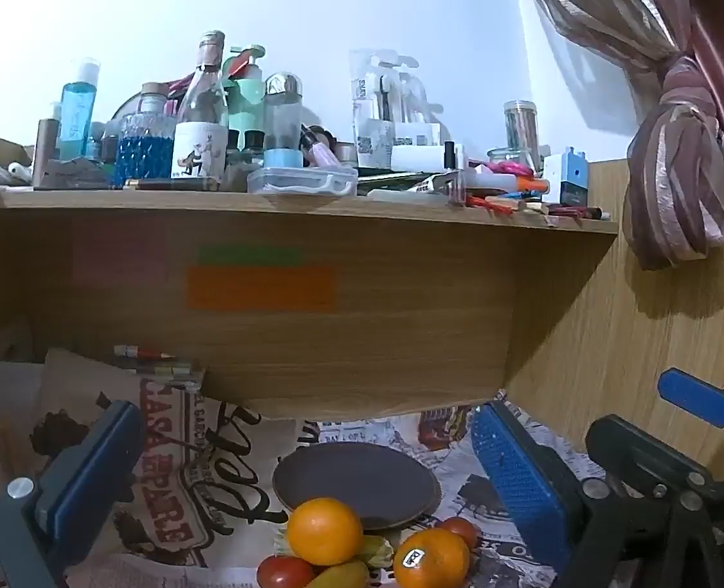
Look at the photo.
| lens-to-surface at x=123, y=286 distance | 47.0 cm. |
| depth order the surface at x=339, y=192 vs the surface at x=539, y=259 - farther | The surface at x=539, y=259. |
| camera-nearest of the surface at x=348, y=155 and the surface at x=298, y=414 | The surface at x=348, y=155. |
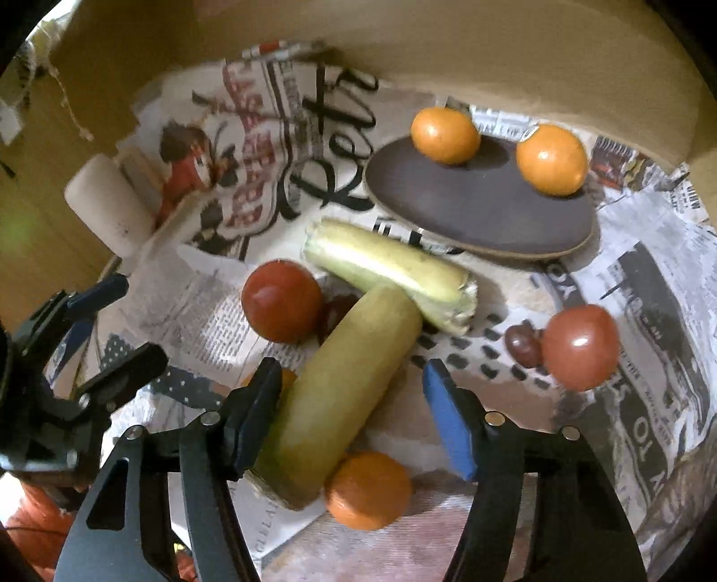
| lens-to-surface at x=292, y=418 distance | 9.9 cm. |
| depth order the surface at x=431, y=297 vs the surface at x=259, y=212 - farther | The surface at x=259, y=212. |
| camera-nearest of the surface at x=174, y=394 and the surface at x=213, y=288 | The surface at x=174, y=394. |
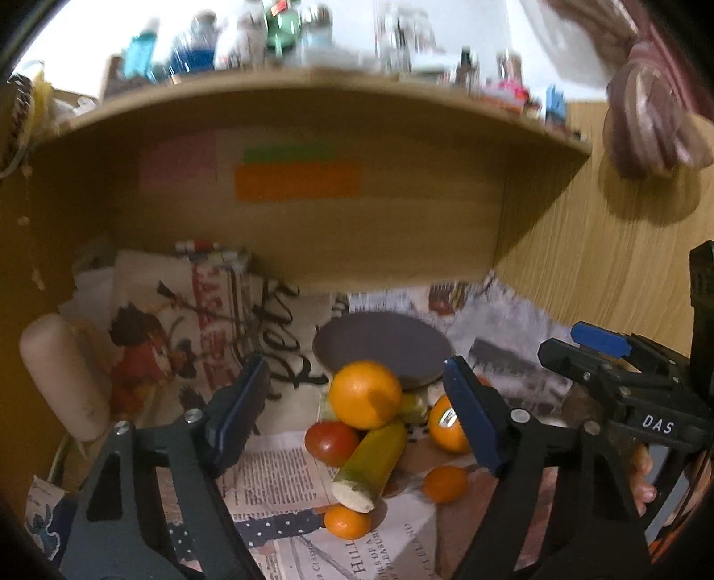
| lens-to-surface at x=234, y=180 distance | 38.0 cm. |
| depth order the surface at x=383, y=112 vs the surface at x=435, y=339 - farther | The surface at x=435, y=339. |
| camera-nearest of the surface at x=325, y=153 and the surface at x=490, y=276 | The surface at x=325, y=153. |
